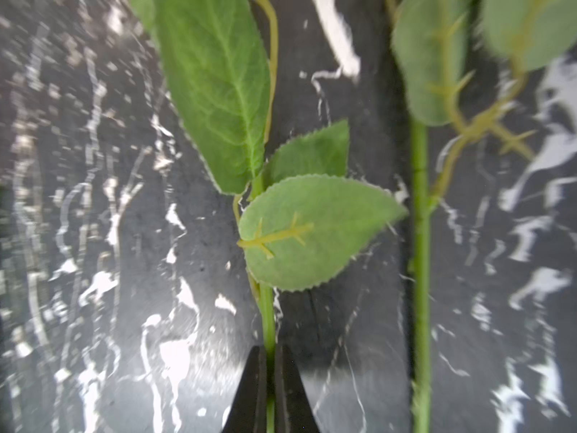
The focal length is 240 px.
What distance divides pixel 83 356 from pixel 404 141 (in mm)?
176

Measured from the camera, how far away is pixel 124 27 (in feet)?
0.340

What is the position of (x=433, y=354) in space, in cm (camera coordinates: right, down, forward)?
(6.1, 5.5, 10.7)

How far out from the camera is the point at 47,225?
0.359 ft

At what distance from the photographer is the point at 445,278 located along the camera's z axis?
0.105 metres

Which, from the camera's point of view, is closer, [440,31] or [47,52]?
[440,31]

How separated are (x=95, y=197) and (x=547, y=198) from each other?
19.3 cm

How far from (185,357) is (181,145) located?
92 mm

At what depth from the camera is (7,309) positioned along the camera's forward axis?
0.112 meters

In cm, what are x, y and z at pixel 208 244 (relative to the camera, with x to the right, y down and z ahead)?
(-3.7, 1.2, 10.7)

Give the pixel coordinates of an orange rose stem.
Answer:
(267,323)

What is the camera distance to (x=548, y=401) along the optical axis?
107 mm

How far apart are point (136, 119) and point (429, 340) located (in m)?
0.157

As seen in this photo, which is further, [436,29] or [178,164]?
[178,164]

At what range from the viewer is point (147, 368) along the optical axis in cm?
11.1

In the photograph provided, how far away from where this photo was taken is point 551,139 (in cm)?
10.2

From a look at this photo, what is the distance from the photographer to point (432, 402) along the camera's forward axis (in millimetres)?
108
